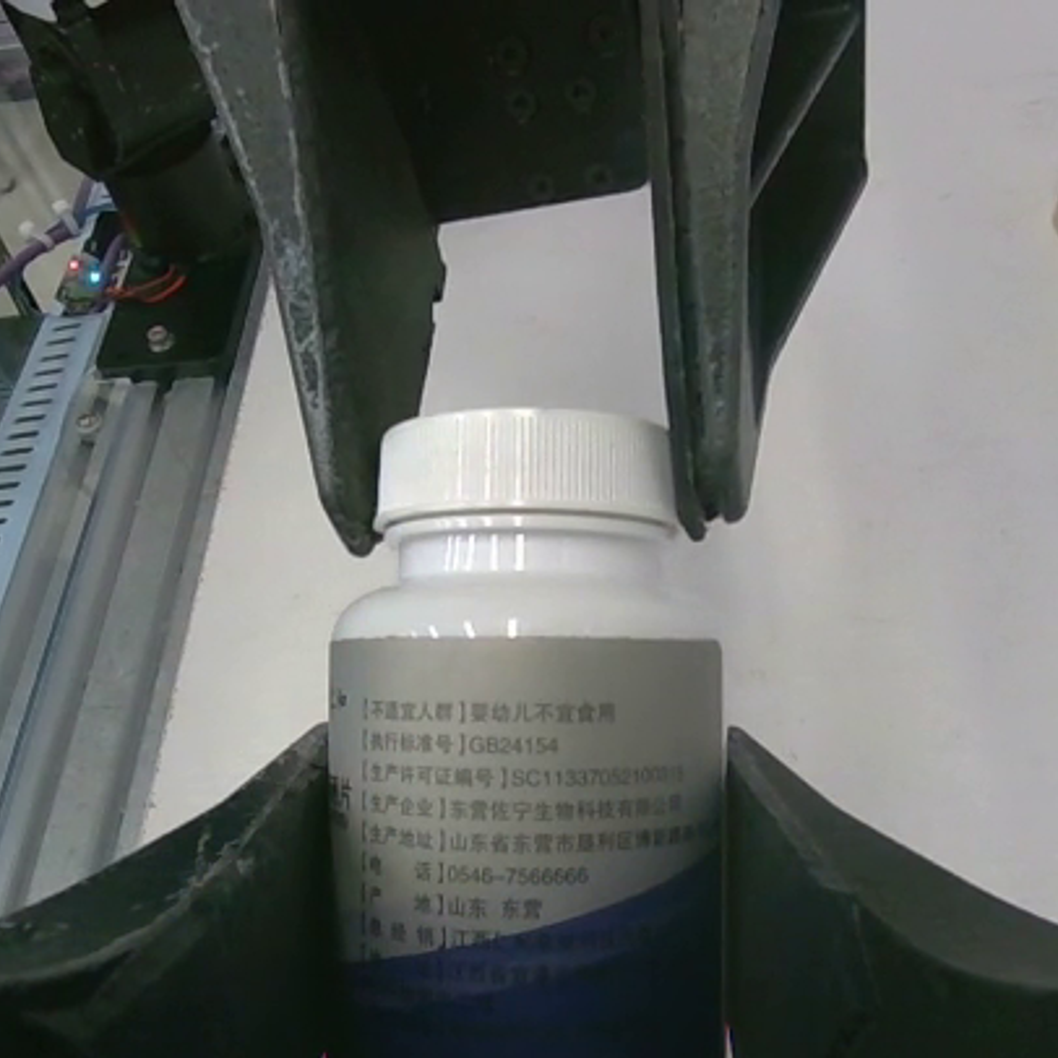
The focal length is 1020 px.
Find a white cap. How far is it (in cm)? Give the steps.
Pixel: (493, 457)
Endpoints: (381, 470), (667, 468)
Span in the image = √((667 - 381)² + (470 - 468)²) = 286 px
True span ≈ 3.4 cm
Depth = focal length × true span / span in the image = 1020 × 3.4 / 286 = 12.1 cm
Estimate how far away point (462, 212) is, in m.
0.180
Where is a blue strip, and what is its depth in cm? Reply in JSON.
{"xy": [556, 1043], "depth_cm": 10.5}
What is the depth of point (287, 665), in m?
0.400
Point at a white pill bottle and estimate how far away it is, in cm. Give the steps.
Pixel: (527, 691)
Endpoints: (334, 810), (720, 810)
Span in the image = 720 - 334 = 386 px
True span ≈ 4.4 cm
Depth = focal length × true span / span in the image = 1020 × 4.4 / 386 = 11.6 cm
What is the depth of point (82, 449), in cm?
48.6
